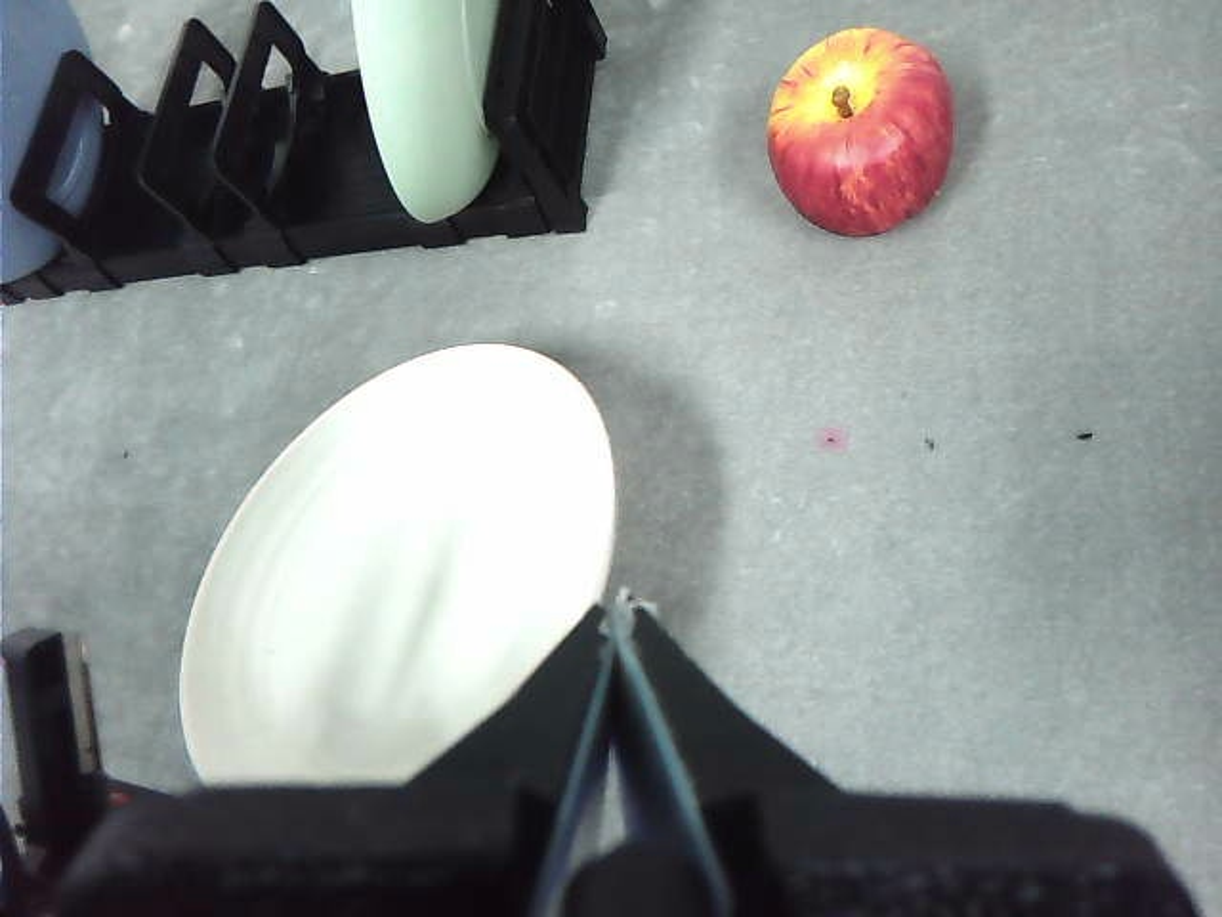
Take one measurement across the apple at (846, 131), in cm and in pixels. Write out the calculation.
Actual size: about 6.9 cm
Endpoints: (768, 131), (953, 131)
Size in the image = 953 - 768 = 185 px
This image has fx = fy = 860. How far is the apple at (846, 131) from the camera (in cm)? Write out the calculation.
Depth = focal length * actual size / size in the image = 860 * 6.9 / 185 = 32.1 cm
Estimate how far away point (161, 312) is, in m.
0.504
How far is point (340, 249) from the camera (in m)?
0.467
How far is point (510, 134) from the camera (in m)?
0.363
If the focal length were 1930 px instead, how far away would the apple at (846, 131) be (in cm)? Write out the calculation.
Depth = focal length * actual size / size in the image = 1930 * 6.9 / 185 = 72.0 cm
